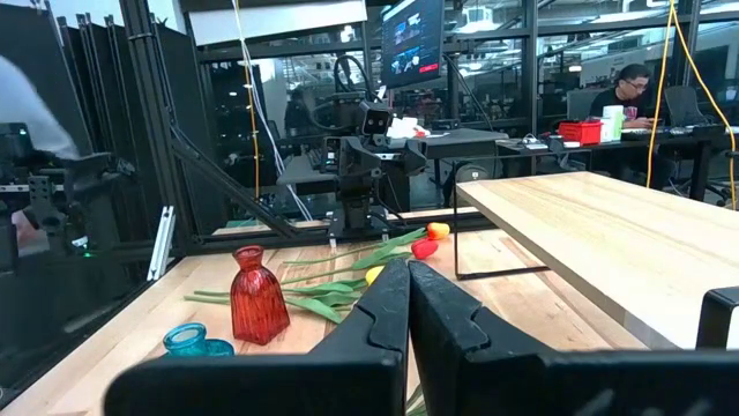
Question for the scene: gripper goes 200 millimetres ahead in its facing direction — is the red vase still beyond it?
=> yes
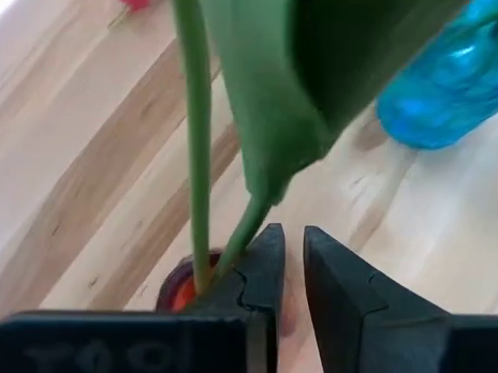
Question for the scene: gripper goes 50 millimetres ahead in its facing direction — is the blue vase still beyond it?
=> yes
